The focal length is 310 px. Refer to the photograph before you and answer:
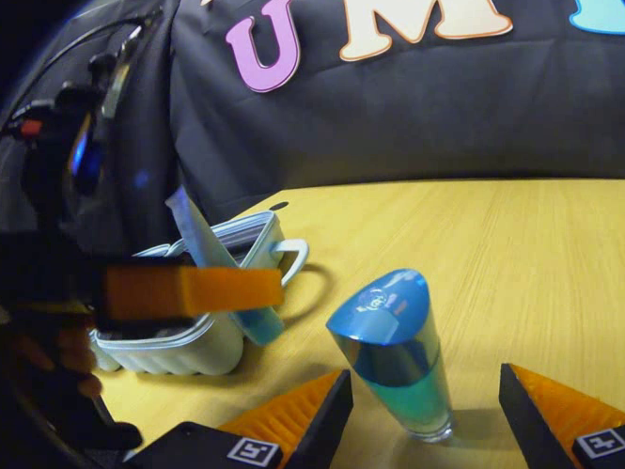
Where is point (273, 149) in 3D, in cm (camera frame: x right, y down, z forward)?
(-12.4, -26.9, 83.4)

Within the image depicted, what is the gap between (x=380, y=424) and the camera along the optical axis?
7.08 inches

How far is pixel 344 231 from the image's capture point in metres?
0.513

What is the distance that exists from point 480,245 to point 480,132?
30.2 cm

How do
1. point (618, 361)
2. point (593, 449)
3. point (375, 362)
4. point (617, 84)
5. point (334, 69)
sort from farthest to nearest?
point (334, 69) > point (617, 84) > point (618, 361) > point (375, 362) > point (593, 449)

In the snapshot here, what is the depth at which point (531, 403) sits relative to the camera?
0.075 metres

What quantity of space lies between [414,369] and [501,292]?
0.213 meters

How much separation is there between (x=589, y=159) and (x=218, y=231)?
70.2 cm

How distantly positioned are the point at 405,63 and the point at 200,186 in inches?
32.25

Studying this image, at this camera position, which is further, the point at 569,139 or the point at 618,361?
the point at 569,139

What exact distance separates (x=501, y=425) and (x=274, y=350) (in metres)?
0.237

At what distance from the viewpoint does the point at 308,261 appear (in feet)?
1.517

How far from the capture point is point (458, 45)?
41.7cm

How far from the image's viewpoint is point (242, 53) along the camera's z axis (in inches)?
28.72

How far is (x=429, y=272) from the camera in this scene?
329 mm

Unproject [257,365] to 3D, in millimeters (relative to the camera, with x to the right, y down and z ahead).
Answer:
(-71, 153, 295)

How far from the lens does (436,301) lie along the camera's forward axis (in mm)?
279

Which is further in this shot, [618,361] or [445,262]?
[445,262]

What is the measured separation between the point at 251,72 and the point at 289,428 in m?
0.899

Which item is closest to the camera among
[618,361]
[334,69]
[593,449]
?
[593,449]

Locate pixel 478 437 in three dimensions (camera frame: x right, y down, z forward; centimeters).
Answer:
(9.4, 15.7, 13.4)

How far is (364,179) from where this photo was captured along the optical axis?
2.315ft

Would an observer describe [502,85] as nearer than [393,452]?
No
